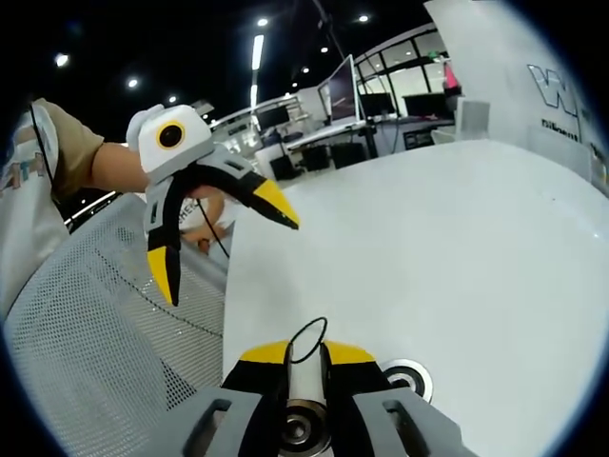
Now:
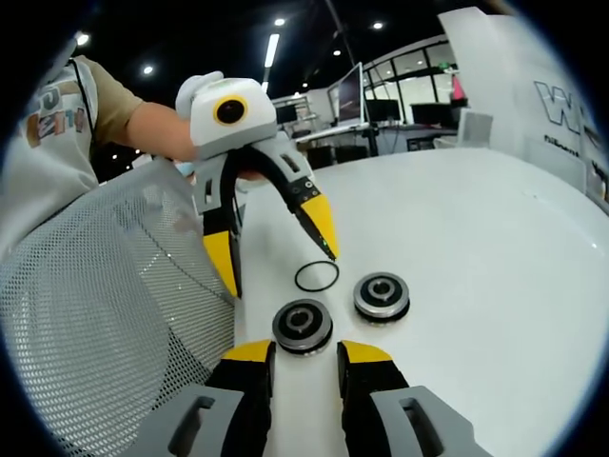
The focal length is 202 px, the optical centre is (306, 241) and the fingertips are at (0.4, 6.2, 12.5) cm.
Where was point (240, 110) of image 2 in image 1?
[178, 134]
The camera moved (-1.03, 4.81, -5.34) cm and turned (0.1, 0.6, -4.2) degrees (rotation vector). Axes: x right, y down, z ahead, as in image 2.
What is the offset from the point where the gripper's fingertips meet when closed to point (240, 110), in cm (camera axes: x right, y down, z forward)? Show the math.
In image 1: (178, 134)
Lens distortion: too large to triangulate
Depth ≈ 13.4 cm
Right of the camera ≈ -5.5 cm
Down from the camera ≈ -10.8 cm
Offset = (right, down, depth) - fingertips = (-5.5, -10.8, 13.4) - (0.4, 6.2, 12.5) = (-5.9, -17.0, 0.9) cm
Is that point where the fingertips would close? no
